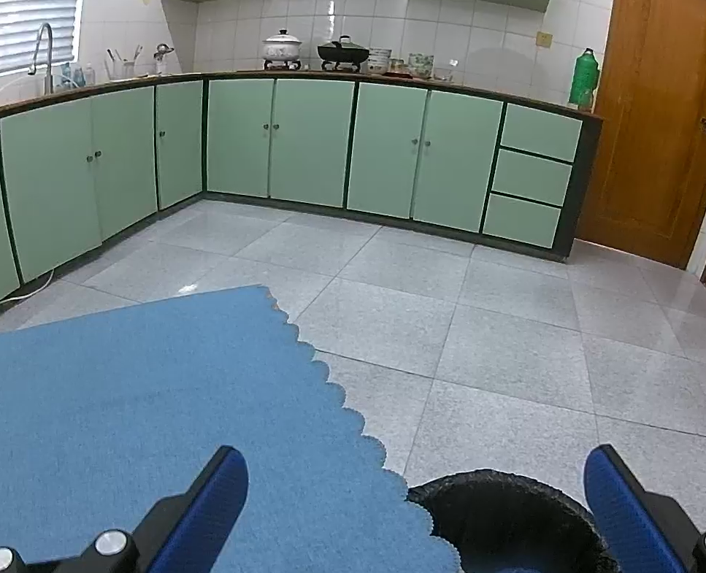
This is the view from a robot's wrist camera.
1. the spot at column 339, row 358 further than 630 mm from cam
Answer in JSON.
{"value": true}
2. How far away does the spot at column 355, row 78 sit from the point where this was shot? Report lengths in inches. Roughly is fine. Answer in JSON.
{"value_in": 83}
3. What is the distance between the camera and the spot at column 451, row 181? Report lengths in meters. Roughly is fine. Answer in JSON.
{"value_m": 2.15}
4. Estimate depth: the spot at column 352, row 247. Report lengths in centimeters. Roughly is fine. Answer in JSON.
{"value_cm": 210}
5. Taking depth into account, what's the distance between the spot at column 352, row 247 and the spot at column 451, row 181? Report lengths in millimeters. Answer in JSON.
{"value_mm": 593}
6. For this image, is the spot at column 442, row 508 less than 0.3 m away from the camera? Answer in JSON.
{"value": false}
